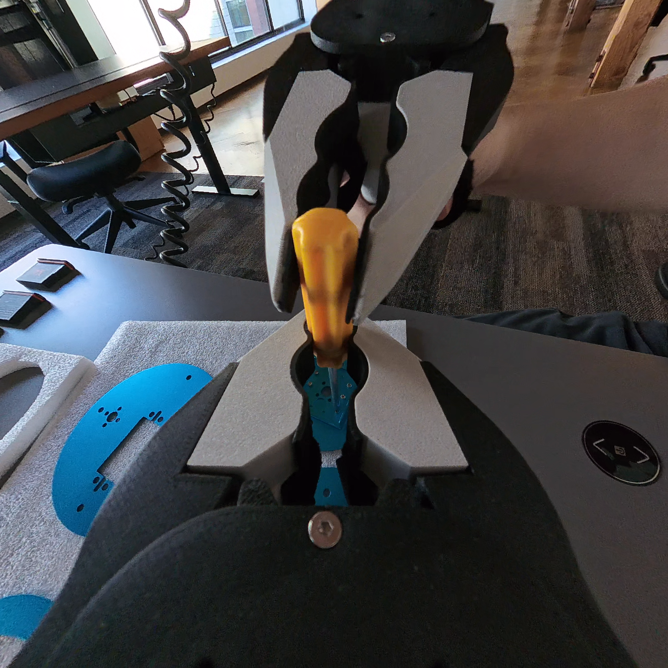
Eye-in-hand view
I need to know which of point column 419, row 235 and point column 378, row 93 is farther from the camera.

point column 378, row 93

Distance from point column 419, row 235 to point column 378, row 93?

about 86 mm

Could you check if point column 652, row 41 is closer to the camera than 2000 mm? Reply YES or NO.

NO

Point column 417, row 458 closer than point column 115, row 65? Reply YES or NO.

YES

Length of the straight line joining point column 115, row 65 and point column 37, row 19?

about 543 mm

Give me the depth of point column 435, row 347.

about 218 mm

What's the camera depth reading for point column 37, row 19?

about 1333 mm

